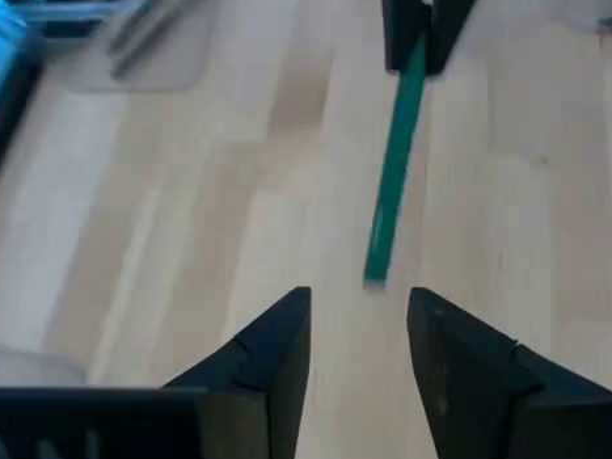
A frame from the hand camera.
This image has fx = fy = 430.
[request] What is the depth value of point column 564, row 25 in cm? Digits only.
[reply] 37.8
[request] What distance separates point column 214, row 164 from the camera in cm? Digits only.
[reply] 37.3
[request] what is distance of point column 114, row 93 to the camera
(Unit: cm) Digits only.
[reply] 41.8
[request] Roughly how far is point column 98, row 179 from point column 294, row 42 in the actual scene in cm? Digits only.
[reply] 22.1
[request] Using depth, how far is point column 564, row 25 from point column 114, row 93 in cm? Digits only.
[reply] 42.7
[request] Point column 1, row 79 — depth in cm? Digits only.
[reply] 42.5
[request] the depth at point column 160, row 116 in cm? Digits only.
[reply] 40.1
